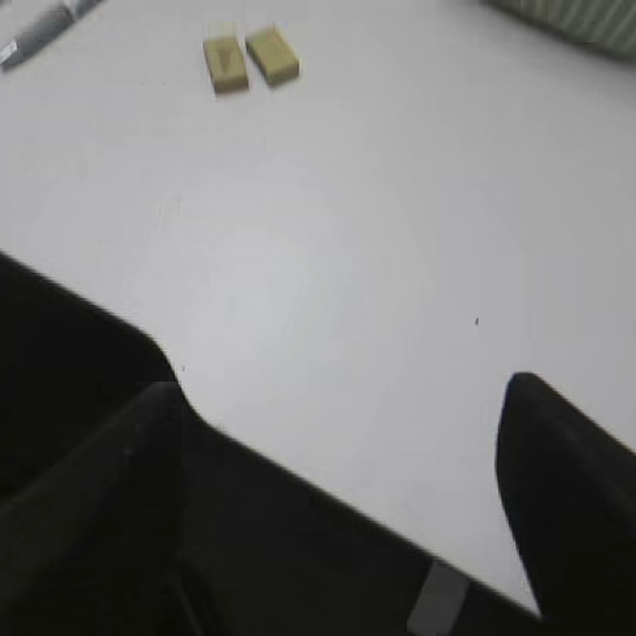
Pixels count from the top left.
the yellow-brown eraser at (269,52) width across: 2.3 cm
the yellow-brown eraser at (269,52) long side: 3.5 cm
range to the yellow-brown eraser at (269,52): 40.5 cm
